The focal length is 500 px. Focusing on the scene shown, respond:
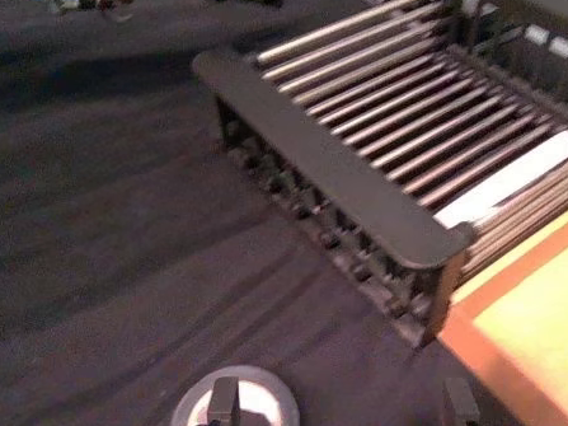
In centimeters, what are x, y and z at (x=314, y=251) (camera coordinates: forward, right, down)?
(32.8, 2.0, 2.5)

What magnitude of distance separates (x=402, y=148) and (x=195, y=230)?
0.16 meters

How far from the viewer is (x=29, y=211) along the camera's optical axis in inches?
14.78

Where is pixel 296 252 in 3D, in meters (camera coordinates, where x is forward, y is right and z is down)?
(0.328, 0.009, 0.026)

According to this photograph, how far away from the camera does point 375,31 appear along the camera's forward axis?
40.1cm

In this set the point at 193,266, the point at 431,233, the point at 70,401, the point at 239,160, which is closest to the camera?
the point at 431,233

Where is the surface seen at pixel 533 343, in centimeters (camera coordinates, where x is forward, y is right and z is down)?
(26.6, 14.0, 7.3)

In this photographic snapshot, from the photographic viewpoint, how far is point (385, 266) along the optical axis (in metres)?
0.29

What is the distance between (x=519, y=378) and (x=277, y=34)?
0.42 meters

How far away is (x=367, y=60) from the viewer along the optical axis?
1.385 feet

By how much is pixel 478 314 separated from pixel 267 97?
0.18m

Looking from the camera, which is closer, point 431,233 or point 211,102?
point 431,233

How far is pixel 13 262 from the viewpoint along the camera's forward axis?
1.124ft

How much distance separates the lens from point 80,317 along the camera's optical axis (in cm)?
30.8

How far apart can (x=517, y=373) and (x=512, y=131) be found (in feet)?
0.71

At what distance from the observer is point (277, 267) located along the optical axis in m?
0.32

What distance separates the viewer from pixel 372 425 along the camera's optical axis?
0.806ft

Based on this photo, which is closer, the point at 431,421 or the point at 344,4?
the point at 431,421

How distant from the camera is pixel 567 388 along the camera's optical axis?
0.25 m

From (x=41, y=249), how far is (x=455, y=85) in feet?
1.13

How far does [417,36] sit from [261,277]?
0.850 ft

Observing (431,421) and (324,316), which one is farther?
(324,316)

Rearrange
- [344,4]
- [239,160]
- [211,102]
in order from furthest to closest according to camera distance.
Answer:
[344,4], [211,102], [239,160]
